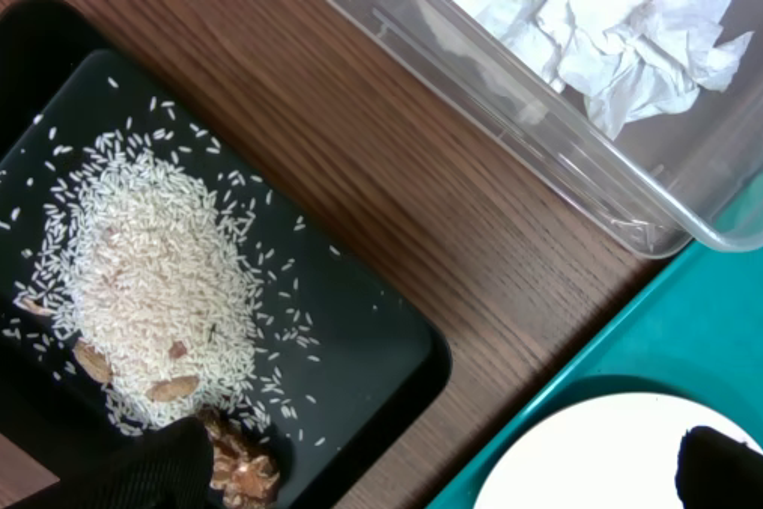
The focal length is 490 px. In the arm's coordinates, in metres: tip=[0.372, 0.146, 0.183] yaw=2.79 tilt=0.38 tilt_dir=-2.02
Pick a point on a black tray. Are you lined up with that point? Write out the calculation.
Black tray: pixel (42, 65)
Spot straight below the gripper: (432, 305)
Offset right in the image: about -0.203 m
Offset up in the image: about 0.127 m
Image right, in the arm's axes = (cos(yaw), sin(yaw)) = (cos(2.79), sin(2.79)) = (-0.939, 0.344)
Image up, in the arm's axes = (-sin(yaw), cos(yaw)) = (-0.344, -0.939)
Move = offset right * image right + offset up * image up = -0.203 * (-0.939, 0.344) + 0.127 * (-0.344, -0.939) = (0.147, -0.189) m
Target = tip + move = (0.372, 0.146) + (0.147, -0.189) = (0.519, -0.043) m
Distance to move = sqrt(0.147^2 + (-0.189)^2) = 0.239 m
Lined up (within 0.02 m)? 0.239 >= 0.02, so no
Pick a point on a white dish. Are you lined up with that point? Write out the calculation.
White dish: pixel (581, 482)
Spot straight below the gripper: (432, 305)
Offset right in the image: about 0.090 m
Offset up in the image: about -0.106 m
Image right, in the arm's axes = (cos(yaw), sin(yaw)) = (cos(2.79), sin(2.79)) = (-0.939, 0.344)
Image up, in the arm's axes = (-sin(yaw), cos(yaw)) = (-0.344, -0.939)
Move = offset right * image right + offset up * image up = 0.090 * (-0.939, 0.344) + (-0.106) * (-0.344, -0.939) = (-0.048, 0.130) m
Target = tip + move = (0.372, 0.146) + (-0.048, 0.130) = (0.324, 0.276) m
Distance to move = sqrt((-0.048)^2 + 0.130^2) = 0.139 m
Lined up (within 0.02 m)? 0.139 >= 0.02, so no
